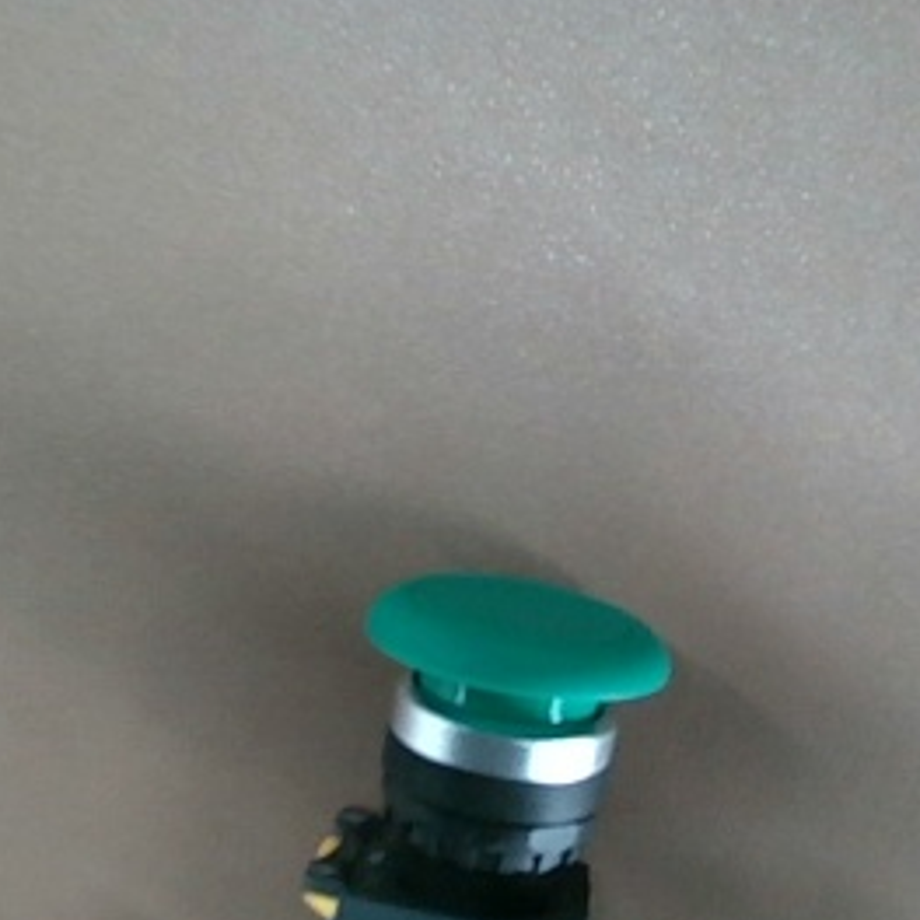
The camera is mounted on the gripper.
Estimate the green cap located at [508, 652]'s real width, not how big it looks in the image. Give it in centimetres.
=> That'd be about 3.5 cm.
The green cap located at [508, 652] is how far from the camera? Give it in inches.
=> About 6.4 in from the camera.
